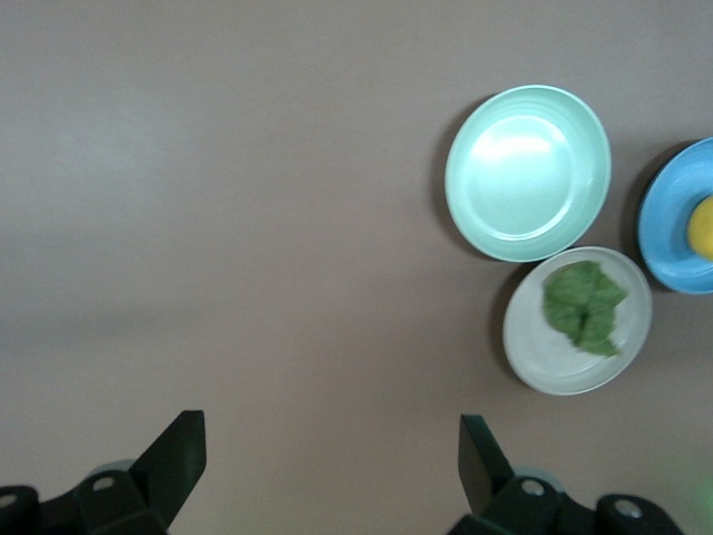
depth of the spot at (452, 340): 551 mm
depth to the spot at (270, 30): 446 mm
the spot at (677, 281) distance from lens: 556 mm
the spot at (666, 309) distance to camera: 582 mm
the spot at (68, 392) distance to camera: 503 mm
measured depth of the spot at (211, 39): 441 mm
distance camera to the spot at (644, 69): 504 mm
